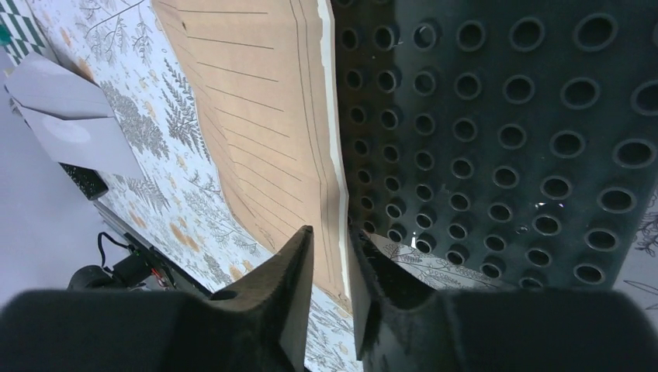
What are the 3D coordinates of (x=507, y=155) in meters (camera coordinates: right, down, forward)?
(0.062, -0.012, 0.119)

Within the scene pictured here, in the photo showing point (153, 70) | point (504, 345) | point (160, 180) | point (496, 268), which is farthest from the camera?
point (160, 180)

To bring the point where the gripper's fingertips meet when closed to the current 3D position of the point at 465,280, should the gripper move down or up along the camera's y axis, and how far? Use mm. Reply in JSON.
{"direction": "down", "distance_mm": 30}

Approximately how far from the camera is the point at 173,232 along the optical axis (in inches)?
20.14

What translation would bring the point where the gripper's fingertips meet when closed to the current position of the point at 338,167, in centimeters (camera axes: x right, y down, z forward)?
(0.4, -3.0, 1.9)

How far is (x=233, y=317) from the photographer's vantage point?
1.69 inches

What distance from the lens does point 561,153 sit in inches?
4.17

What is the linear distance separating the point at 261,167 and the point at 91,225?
928mm

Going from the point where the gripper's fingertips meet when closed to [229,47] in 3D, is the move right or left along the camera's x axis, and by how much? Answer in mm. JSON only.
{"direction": "left", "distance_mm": 56}

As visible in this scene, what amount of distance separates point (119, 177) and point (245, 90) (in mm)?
469

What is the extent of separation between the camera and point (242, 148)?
0.233 meters

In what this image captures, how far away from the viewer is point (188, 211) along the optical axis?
409mm

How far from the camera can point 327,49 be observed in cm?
13.9

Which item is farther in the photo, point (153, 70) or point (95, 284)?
point (95, 284)

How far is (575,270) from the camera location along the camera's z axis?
4.80 inches

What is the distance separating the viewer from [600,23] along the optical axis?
86mm

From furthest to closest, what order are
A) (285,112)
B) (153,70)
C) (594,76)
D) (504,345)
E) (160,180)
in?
(160,180), (153,70), (285,112), (594,76), (504,345)

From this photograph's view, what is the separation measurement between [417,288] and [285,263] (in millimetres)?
38

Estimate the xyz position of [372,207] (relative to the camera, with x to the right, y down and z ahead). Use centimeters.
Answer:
(2.1, 0.9, 17.7)

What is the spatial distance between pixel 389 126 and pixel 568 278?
9.1cm

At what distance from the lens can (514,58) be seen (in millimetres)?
102

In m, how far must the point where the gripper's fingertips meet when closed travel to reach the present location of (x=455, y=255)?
0.061

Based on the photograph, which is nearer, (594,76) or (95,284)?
(594,76)

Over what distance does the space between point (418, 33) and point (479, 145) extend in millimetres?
46

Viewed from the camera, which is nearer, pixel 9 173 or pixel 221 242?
pixel 221 242

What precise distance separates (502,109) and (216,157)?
0.744 ft

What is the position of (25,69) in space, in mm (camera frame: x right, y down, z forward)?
(-399, -157, 431)
